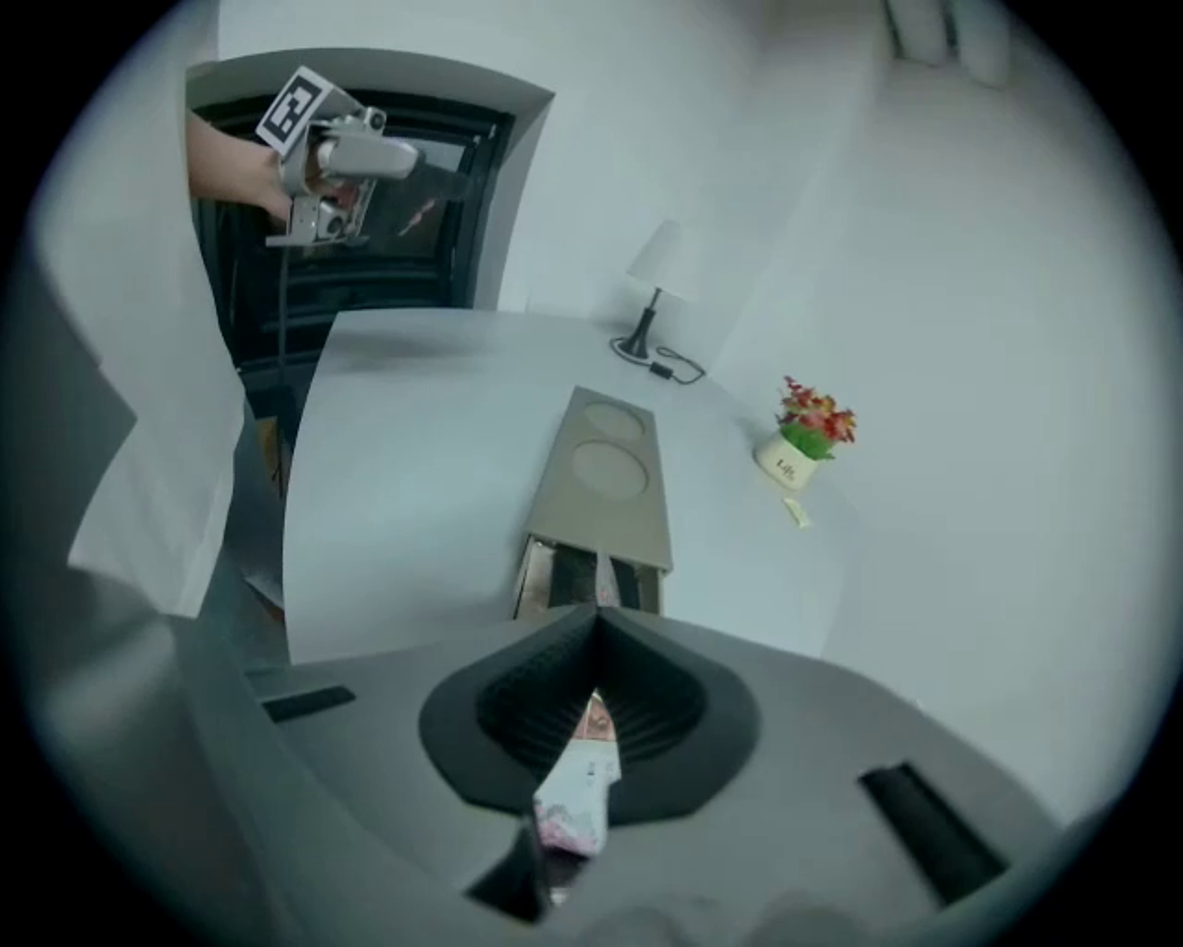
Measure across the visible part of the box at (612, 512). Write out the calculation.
Real size ≈ 11.2 cm
Edges: (534, 499), (666, 522)
Size in pixels = √((666 − 534)² + (522 − 499)²) = 134 px
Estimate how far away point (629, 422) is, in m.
0.338
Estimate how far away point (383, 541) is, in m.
0.210
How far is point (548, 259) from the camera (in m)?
0.719
